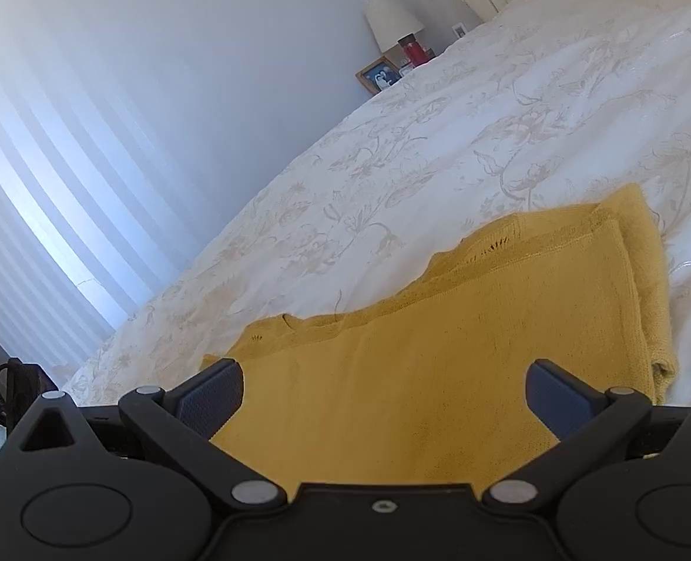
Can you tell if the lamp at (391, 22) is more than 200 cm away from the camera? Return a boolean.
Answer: false
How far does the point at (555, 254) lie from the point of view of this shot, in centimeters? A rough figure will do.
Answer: around 24 cm
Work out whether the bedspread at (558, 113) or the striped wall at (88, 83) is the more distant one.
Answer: the striped wall
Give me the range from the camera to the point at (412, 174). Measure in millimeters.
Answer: around 503 mm
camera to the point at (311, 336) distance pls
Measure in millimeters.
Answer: around 383 mm
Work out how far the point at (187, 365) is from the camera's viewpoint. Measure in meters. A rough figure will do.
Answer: around 0.53 m
